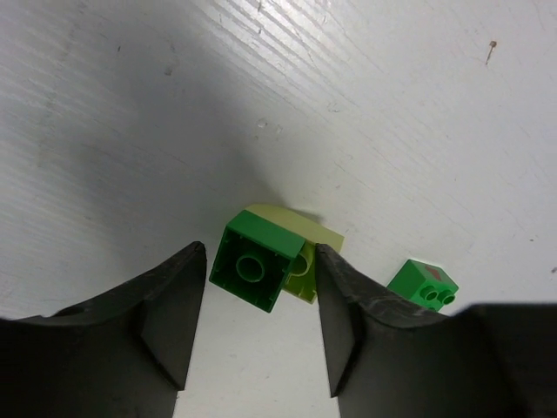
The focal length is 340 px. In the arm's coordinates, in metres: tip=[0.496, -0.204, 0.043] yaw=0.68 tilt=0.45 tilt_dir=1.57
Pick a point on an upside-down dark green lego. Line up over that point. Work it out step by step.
Upside-down dark green lego: pixel (255, 270)
Where the gripper would land: (259, 250)
Offset right in the image ≈ -0.005 m
Offset up in the image ≈ -0.003 m
Image right, in the arm's axes = (cos(yaw), sin(yaw)) = (cos(0.68), sin(0.68)) = (0.778, 0.629)
Image up, in the arm's axes = (-sin(yaw), cos(yaw)) = (-0.629, 0.778)
Move = offset right × image right + offset up × image up = -0.005 × (0.778, 0.629) + (-0.003) × (-0.629, 0.778) = (-0.002, -0.005) m
New position = tip + move = (0.496, -0.204) + (-0.002, -0.005) = (0.494, -0.209) m
Length of the move = √((-0.002)² + (-0.005)²) = 0.005 m
Lined up before the move (within 0.02 m)? 0.005 < 0.02, so yes
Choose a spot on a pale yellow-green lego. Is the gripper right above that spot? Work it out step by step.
Pale yellow-green lego: pixel (306, 261)
Where the gripper would land: (259, 250)
Offset right in the image ≈ 0.020 m
Offset up in the image ≈ -0.006 m
Image right, in the arm's axes = (cos(yaw), sin(yaw)) = (cos(0.68), sin(0.68)) = (0.778, 0.629)
Image up, in the arm's axes = (-sin(yaw), cos(yaw)) = (-0.629, 0.778)
Move = offset right × image right + offset up × image up = 0.020 × (0.778, 0.629) + (-0.006) × (-0.629, 0.778) = (0.019, 0.008) m
New position = tip + move = (0.496, -0.204) + (0.019, 0.008) = (0.515, -0.196) m
Length of the move = √(0.019² + 0.008²) = 0.021 m
Lined up (within 0.02 m)? 0.021 ≥ 0.02, so no
